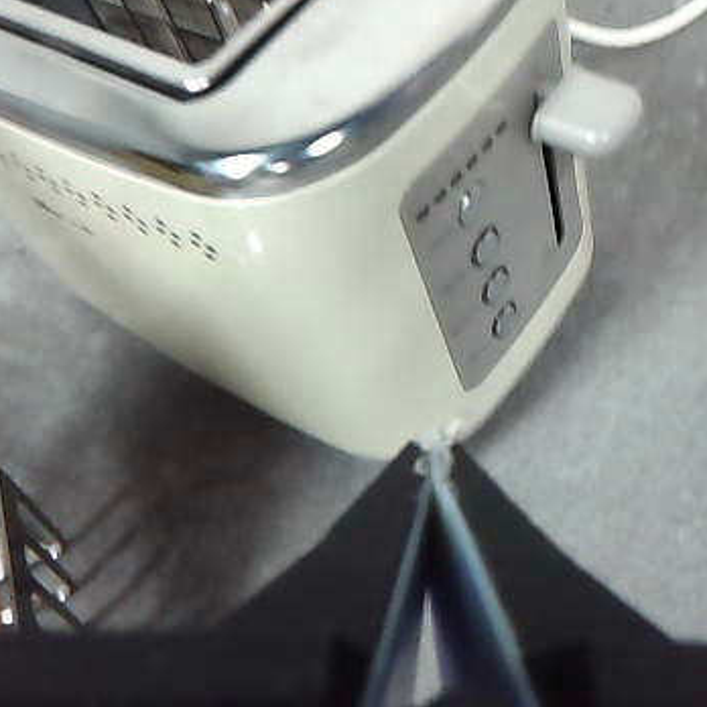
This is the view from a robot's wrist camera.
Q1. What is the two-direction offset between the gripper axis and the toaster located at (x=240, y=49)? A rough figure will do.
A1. Left: 56 mm / up: 41 mm.

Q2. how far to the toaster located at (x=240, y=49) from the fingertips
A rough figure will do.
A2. Approx. 157 mm.

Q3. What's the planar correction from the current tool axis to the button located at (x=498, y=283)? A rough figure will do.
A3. Right: 18 mm / down: 40 mm.

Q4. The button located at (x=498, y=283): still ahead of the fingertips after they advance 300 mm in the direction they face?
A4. No.

